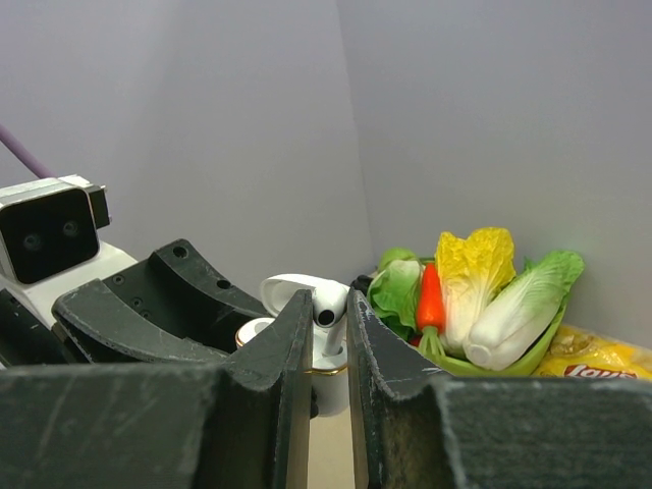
1. How far back from the lens is pixel (311,254) (cm)? Answer in JSON.
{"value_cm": 96.2}
2. how far between pixel (251,129) and pixel (332,309)
(Unit: cm) Answer in JSON.
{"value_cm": 74.6}
3. So how far is pixel (591,252) from pixel (68,376) (cm)? Answer in JSON.
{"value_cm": 75.8}
4. Give me the direct distance from pixel (333,194) to pixel (531,274). (Unit: cm) Answer in JSON.
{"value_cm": 50.2}
5. Estimate the distance between the camera and pixel (591,252). (Unit: cm) Answer in JSON.
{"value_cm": 64.9}
6. Depth check: is pixel (332,309) in front of pixel (531,274) from the camera's point of view? Answer in JSON.
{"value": true}
7. Between pixel (333,194) and pixel (251,129), which is nearer the lens? Answer in JSON.
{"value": "pixel (251,129)"}
8. Report the depth value at pixel (68,376). (Unit: cm) Answer in JSON.
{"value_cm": 3.4}
